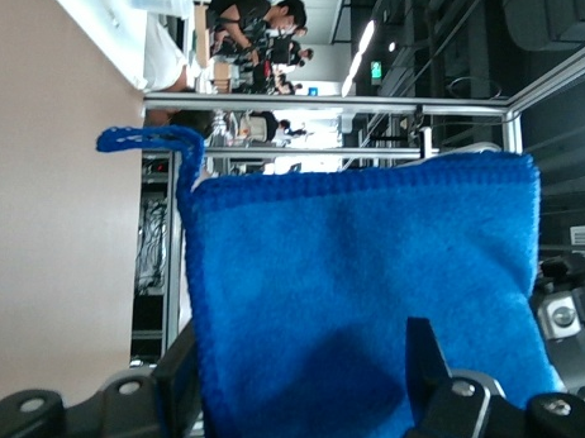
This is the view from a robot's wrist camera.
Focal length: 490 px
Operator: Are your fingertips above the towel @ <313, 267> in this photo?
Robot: no
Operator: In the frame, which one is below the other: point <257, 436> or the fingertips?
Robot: point <257, 436>
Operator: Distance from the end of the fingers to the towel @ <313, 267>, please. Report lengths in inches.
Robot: around 1.4 inches
